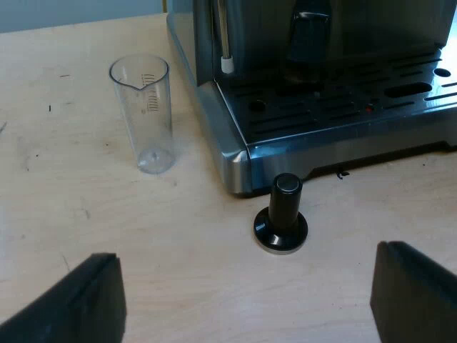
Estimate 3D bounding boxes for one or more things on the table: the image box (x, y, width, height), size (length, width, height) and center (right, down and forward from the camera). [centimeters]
black coffee tamper: [253, 174, 55, 80]; [4.7, 3.6, 7.0]; [4.7, 3.7, 37.0] cm

